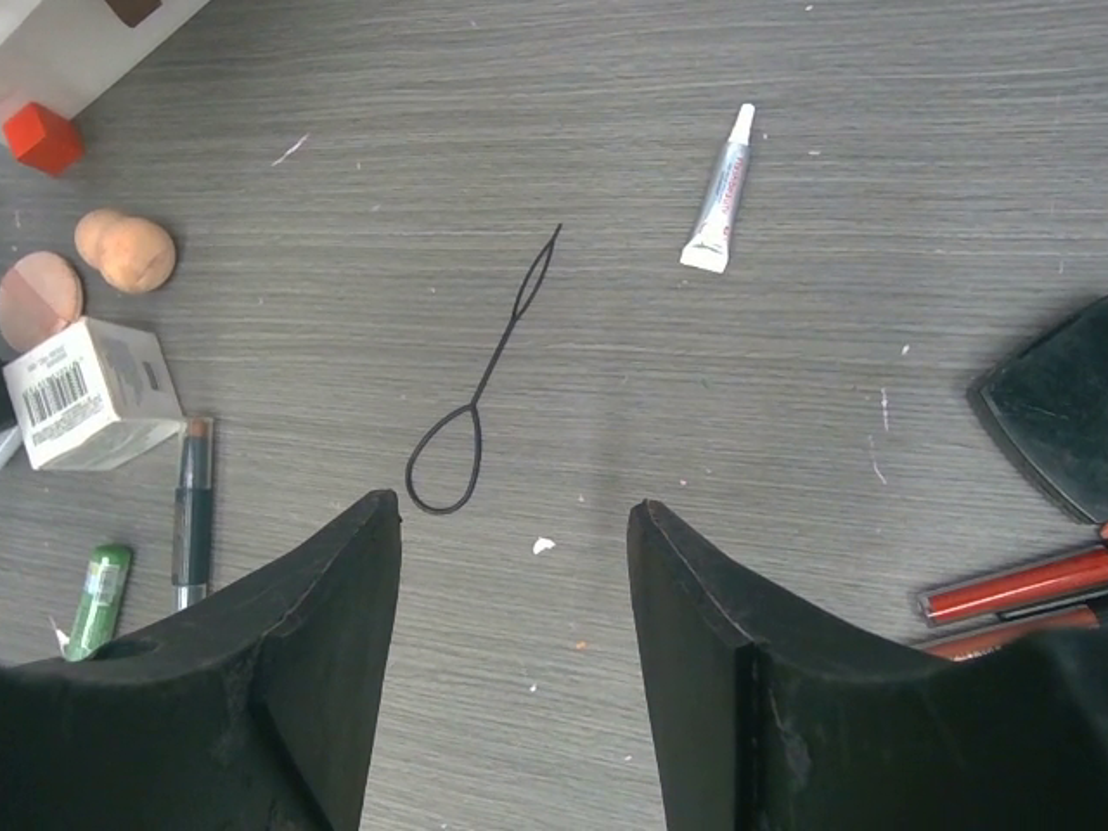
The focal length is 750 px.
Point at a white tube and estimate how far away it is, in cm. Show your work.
Location: (705, 251)
Opposite edges: (701, 268), (754, 108)
Apparent size = √((754 - 701)² + (268 - 108)²) = 169 px
Real size ≈ 7.1 cm
Distance from the camera = focal length · real size / apparent size = 750 · 7.1 / 169 = 31.5 cm
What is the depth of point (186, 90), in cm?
40.9
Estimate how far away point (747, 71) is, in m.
0.323
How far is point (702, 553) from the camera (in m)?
0.110
